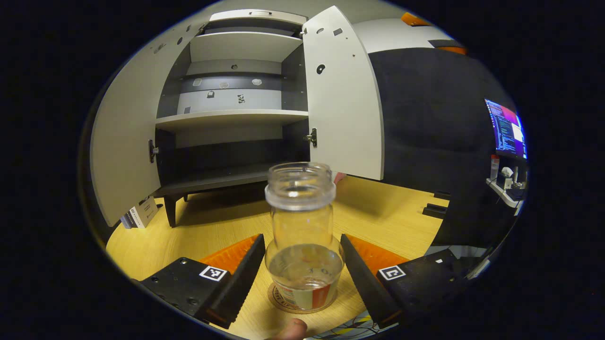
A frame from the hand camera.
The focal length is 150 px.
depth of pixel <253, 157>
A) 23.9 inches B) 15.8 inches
A) 23.9 inches

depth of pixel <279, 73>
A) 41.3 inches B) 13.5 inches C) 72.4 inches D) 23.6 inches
D) 23.6 inches

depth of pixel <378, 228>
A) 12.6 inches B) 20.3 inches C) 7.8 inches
A) 12.6 inches

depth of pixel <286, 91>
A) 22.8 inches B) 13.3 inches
A) 22.8 inches

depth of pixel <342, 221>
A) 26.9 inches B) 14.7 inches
B) 14.7 inches

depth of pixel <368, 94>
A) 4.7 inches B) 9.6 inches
B) 9.6 inches

